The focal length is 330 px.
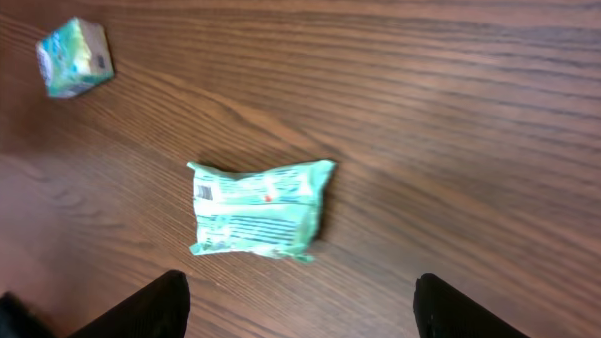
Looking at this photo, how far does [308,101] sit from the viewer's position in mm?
237

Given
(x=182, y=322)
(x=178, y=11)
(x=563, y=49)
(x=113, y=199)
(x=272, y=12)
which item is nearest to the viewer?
(x=182, y=322)

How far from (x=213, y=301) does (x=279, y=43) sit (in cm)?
23.5

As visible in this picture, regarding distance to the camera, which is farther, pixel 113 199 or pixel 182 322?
pixel 113 199

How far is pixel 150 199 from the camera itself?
0.32 meters

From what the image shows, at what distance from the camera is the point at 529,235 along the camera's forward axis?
7.41 inches

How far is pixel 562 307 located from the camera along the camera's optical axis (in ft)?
0.61

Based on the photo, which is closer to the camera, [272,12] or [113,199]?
[272,12]

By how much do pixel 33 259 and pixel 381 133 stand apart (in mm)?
484

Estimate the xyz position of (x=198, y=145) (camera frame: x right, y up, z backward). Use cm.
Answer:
(-8.9, 2.1, -28.6)

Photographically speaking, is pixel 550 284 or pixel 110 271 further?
pixel 110 271

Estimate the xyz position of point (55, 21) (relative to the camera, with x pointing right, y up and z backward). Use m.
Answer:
(-0.263, 0.159, -0.349)

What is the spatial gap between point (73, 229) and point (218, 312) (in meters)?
0.22

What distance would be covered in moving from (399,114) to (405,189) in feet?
0.16

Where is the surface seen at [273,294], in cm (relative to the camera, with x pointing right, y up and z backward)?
(-2.3, -10.5, -27.2)

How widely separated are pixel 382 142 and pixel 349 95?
0.04m

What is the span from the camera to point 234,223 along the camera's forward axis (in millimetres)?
244

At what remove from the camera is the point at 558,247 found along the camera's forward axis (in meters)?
0.18

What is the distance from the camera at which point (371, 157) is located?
222mm

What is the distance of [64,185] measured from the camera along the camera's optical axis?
0.38 metres

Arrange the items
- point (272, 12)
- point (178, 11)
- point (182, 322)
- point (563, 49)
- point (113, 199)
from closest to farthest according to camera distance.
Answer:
point (182, 322) → point (563, 49) → point (272, 12) → point (178, 11) → point (113, 199)

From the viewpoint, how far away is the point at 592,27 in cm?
16.6

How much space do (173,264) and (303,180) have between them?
18.1cm
